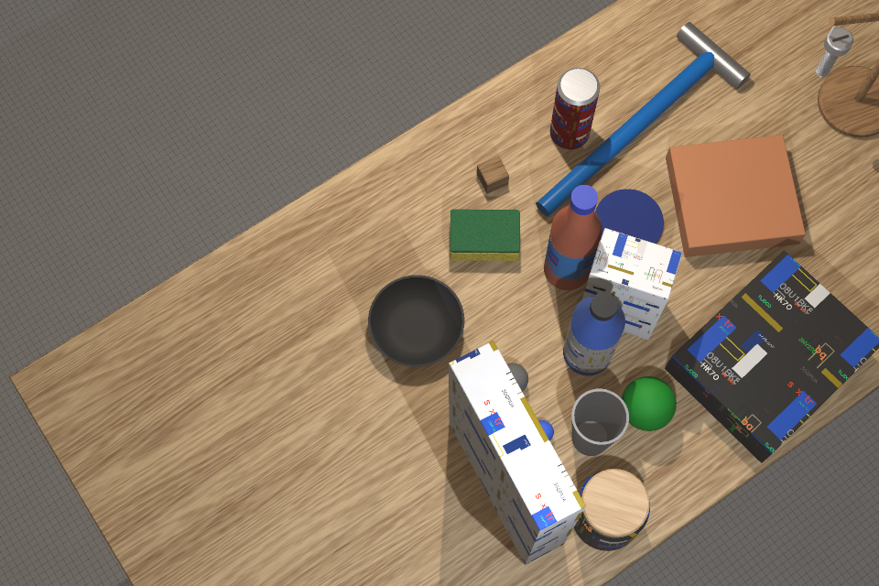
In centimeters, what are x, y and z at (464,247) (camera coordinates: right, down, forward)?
(3.2, -5.7, 163.2)

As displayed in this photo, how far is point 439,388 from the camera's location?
5.275ft

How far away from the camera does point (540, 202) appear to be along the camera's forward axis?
5.455 feet

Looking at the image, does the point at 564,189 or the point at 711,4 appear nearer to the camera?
the point at 564,189

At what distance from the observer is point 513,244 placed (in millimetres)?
1633

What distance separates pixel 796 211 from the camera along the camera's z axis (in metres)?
1.644

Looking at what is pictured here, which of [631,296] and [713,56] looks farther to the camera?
[713,56]

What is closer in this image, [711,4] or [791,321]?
[791,321]

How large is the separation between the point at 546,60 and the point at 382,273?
1.238ft

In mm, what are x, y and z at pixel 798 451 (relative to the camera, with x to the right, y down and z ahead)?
(689, 304, 2471)

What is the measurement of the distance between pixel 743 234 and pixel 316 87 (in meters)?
1.327

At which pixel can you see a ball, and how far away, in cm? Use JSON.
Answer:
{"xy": [649, 403], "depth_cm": 153.2}

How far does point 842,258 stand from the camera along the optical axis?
1.660 m

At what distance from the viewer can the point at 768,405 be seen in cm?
153.6

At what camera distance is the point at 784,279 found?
1.588 m

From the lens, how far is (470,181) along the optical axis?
1700 mm

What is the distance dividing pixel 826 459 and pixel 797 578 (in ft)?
0.775

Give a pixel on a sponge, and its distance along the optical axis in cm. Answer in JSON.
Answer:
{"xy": [485, 234], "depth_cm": 163.7}

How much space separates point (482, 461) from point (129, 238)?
54.37 inches
